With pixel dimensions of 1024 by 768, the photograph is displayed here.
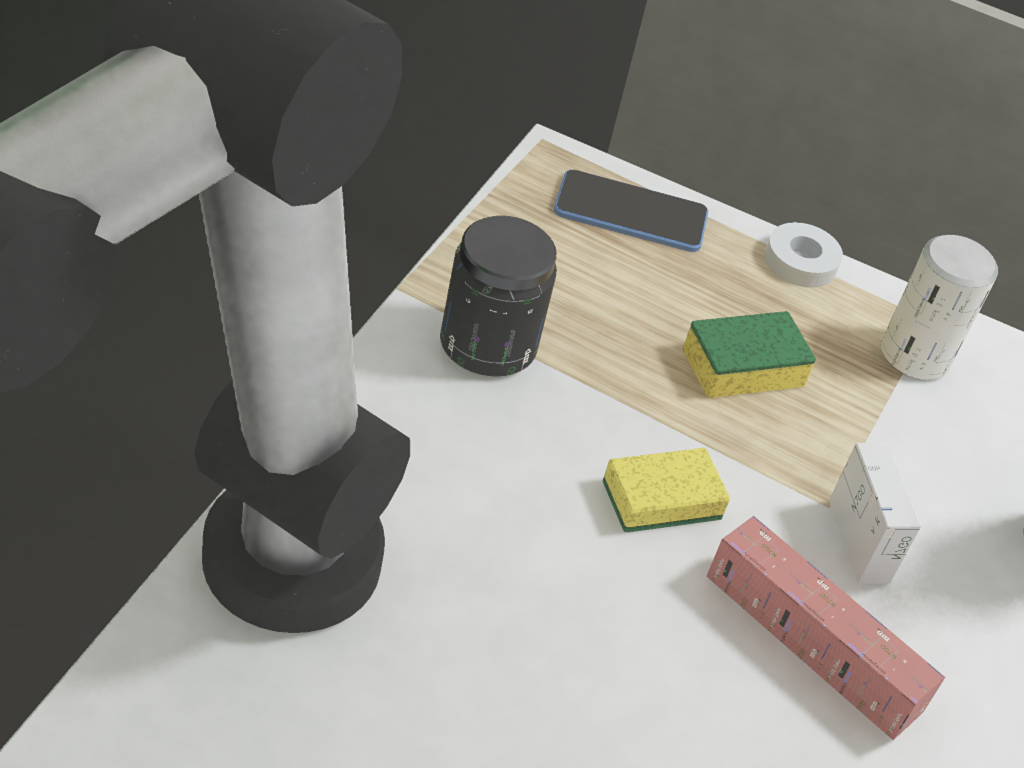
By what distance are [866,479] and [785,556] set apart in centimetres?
9.9

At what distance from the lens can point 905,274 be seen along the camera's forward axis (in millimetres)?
1971

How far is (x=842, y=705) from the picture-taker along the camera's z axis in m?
1.195

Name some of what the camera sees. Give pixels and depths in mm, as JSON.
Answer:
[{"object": "jar", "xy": [498, 295], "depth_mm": 1298}, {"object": "sponge", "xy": [748, 354], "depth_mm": 1389}]

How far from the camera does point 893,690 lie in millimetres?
1156

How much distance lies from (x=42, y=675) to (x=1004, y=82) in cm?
124.5

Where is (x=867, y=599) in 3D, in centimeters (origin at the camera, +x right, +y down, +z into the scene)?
(27.9, 16.9, 126.9)

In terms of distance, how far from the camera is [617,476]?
50.35 inches

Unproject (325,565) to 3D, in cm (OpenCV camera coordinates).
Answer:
(-13.3, 13.0, 115.6)

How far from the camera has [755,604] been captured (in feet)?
4.029

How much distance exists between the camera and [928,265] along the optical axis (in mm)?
1383

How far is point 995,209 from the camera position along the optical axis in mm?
1863

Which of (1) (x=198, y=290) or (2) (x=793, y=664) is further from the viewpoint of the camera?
(1) (x=198, y=290)

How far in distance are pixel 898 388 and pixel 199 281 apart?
1.154 metres

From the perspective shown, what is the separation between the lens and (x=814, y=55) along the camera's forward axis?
72.61 inches

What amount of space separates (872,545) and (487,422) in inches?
12.74

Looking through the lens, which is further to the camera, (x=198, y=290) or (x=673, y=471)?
(x=198, y=290)

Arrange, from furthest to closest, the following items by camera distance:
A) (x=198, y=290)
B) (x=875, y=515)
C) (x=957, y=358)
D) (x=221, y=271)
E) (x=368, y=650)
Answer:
(x=198, y=290), (x=957, y=358), (x=875, y=515), (x=368, y=650), (x=221, y=271)
